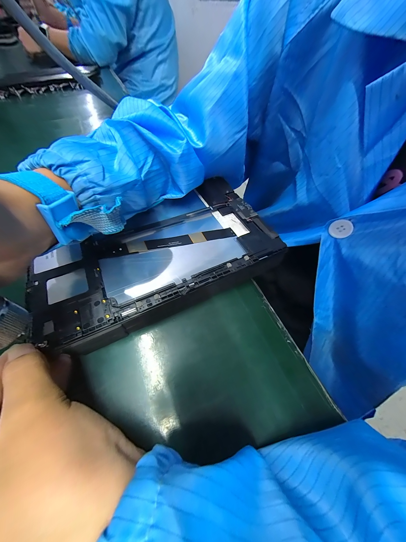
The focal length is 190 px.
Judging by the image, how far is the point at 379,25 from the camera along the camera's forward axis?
11.7 cm

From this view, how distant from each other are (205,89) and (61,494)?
0.965 ft

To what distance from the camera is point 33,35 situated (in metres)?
0.137

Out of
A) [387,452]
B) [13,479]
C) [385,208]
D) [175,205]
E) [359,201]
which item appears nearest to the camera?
[13,479]

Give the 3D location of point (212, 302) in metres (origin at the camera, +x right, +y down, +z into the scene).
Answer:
(0.010, 0.032, 0.193)

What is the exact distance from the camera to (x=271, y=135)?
23.2 cm

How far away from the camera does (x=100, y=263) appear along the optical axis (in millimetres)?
184

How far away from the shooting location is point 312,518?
88mm

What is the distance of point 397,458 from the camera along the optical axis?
0.101 metres

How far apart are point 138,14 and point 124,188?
1071 millimetres

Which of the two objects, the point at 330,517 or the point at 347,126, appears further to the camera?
the point at 347,126

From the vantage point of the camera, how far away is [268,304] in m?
0.192

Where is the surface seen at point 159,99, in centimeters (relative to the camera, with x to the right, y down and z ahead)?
(-21.3, -83.1, 92.1)

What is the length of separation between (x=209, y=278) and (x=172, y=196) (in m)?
0.113

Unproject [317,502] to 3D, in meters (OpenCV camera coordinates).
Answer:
(0.057, 0.114, 0.094)

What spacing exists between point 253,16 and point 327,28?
0.064 metres

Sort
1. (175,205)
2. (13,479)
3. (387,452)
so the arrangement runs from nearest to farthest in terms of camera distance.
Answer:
(13,479) < (387,452) < (175,205)

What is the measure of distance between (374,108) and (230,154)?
0.135m

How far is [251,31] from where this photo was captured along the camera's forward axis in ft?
0.553

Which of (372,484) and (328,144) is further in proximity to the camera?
(328,144)

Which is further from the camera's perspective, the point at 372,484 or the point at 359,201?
the point at 359,201

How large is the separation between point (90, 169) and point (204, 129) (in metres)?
0.131

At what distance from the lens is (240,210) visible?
0.232m
